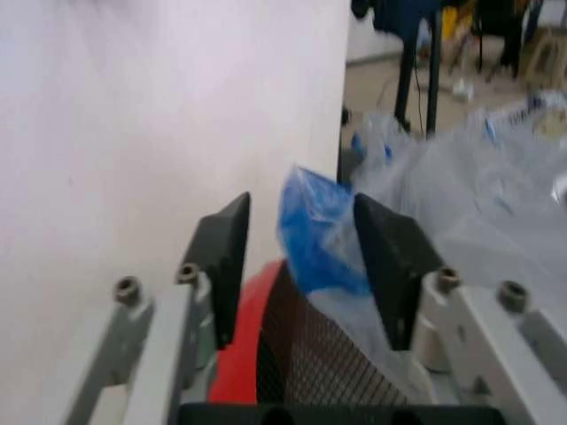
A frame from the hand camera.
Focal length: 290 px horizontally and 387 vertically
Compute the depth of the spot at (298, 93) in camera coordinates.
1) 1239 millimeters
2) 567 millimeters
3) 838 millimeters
2)
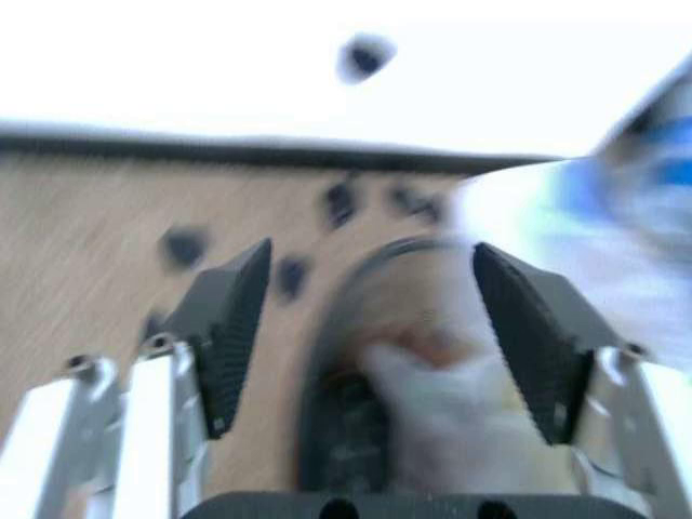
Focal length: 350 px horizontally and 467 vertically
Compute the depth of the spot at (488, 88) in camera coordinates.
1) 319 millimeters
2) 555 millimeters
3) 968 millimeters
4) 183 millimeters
2)
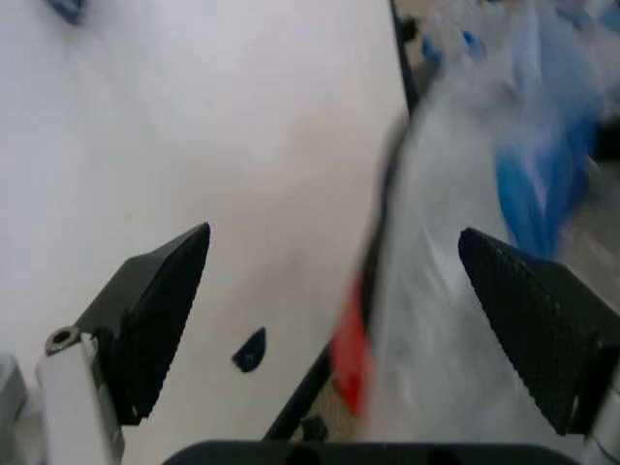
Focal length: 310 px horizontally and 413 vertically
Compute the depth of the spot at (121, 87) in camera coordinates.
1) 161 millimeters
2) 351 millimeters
2)
